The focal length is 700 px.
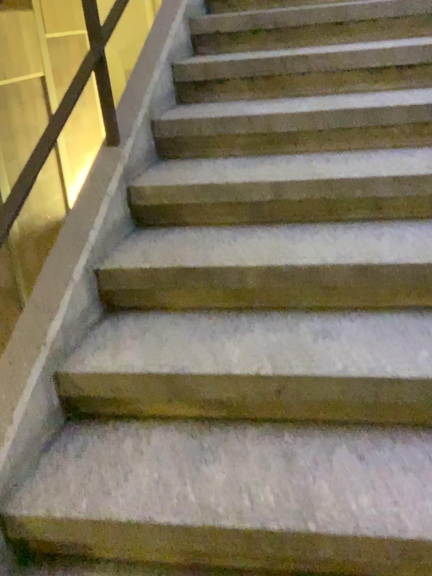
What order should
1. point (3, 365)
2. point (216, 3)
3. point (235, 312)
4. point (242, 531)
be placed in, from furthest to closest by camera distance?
point (216, 3) > point (235, 312) > point (3, 365) > point (242, 531)

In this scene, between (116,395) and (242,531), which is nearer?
(242,531)

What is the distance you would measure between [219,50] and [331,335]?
1.53 meters

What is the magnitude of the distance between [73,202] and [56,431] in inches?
26.8

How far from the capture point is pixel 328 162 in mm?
2140

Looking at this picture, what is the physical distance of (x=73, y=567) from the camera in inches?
62.6

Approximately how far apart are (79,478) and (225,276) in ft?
2.14

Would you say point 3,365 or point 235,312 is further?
point 235,312

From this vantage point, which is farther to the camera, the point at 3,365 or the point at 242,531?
the point at 3,365

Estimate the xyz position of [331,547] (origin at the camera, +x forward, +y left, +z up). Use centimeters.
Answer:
(143, -23, -51)

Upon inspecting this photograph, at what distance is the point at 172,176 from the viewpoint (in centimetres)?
224

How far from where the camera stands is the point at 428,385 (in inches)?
64.2

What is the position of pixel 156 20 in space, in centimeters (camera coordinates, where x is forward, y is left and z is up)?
(281, 24, 109)

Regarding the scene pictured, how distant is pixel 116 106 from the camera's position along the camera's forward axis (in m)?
2.45

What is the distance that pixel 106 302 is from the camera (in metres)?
2.08

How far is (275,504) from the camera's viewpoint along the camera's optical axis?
1.47m

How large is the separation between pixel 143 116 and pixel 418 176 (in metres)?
1.00

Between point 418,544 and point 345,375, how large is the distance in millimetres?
422

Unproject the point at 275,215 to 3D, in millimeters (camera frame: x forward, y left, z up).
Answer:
(2181, -187, 225)

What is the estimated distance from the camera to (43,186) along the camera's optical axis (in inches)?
81.8

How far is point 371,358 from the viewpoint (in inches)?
65.4

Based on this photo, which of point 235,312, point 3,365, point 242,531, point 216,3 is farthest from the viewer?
point 216,3

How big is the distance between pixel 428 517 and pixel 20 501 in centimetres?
85
